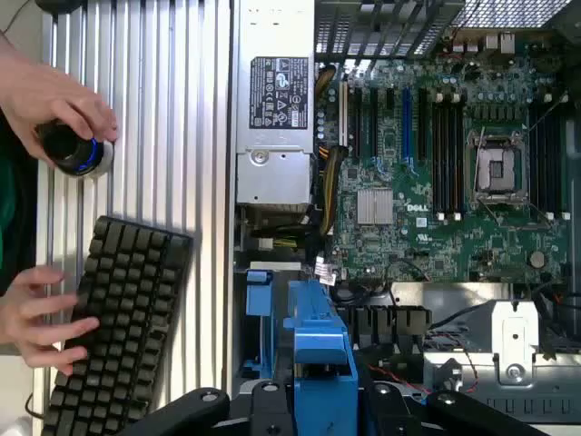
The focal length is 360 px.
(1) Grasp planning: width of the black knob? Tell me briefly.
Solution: It measures about 48 mm.
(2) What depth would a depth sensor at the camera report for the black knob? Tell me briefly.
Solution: Its depth is about 431 mm.
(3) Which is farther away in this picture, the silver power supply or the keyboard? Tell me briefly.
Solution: The keyboard lies farther out.
